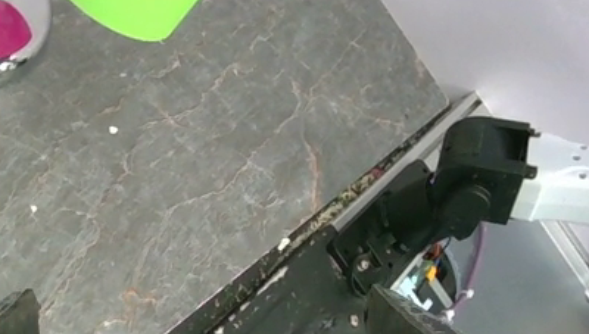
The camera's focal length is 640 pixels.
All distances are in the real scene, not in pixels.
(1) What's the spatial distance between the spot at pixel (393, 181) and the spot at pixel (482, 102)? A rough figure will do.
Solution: 27 cm
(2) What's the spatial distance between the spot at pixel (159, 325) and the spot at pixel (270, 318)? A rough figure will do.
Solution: 10 cm
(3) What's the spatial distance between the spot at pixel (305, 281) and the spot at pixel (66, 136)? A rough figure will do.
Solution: 23 cm
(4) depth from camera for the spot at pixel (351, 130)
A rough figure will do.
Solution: 68 cm
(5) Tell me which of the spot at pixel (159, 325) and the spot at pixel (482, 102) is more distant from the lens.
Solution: The spot at pixel (482, 102)
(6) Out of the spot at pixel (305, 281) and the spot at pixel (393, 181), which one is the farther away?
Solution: The spot at pixel (393, 181)
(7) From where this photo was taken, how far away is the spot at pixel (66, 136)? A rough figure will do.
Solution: 46 cm
